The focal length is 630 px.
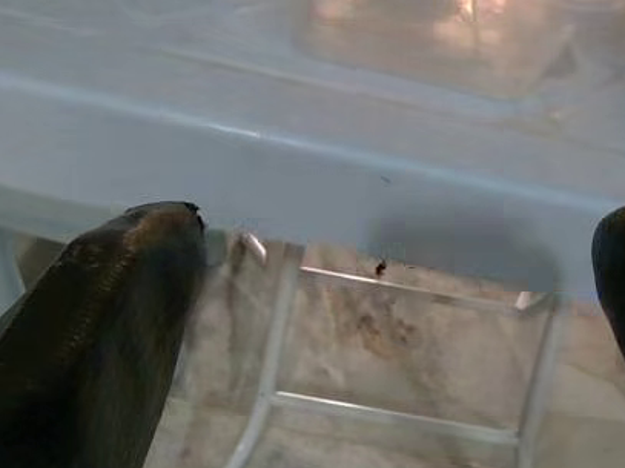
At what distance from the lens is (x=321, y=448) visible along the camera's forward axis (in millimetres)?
936

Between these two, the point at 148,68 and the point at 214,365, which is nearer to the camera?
the point at 148,68

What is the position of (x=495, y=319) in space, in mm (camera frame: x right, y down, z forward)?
(338, 159, 1151)

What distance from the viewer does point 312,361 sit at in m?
1.039

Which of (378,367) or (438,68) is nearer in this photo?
(438,68)

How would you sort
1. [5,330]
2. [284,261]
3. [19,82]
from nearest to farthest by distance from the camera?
[5,330], [19,82], [284,261]

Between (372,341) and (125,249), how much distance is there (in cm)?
102.5

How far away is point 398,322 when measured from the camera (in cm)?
111.4

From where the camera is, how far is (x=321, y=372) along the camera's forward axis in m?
1.027

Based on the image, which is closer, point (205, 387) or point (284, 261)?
point (284, 261)

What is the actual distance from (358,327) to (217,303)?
246 mm

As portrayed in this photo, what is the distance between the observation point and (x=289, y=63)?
0.697ft

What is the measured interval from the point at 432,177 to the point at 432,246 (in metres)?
0.024

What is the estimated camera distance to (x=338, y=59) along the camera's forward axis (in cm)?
22.1

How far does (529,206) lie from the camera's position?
0.596 ft

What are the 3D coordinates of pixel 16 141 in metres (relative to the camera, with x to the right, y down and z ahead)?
(-0.086, -0.027, 0.189)

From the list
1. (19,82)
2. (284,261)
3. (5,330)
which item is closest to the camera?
(5,330)

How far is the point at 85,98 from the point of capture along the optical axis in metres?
0.181

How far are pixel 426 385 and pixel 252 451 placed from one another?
11.68 inches

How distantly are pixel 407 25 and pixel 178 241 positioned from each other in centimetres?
15.1

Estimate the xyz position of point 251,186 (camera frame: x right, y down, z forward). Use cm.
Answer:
(-1.8, -1.4, 19.0)

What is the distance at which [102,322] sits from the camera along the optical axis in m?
0.067

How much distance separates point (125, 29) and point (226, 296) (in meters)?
0.921
